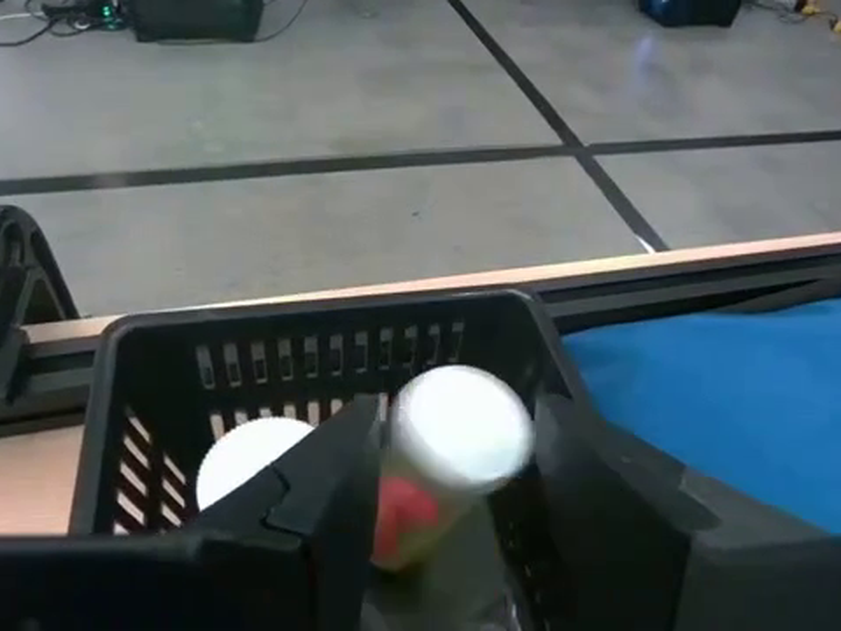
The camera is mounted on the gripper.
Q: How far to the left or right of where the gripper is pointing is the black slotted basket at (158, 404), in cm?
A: 7.4 cm left
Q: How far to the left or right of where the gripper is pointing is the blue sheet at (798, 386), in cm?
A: 8.4 cm right
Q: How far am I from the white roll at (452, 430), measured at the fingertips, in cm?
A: 1.5 cm
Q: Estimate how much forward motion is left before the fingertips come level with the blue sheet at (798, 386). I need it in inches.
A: 1.1 in
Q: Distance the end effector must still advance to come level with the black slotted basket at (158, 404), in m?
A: 0.029 m
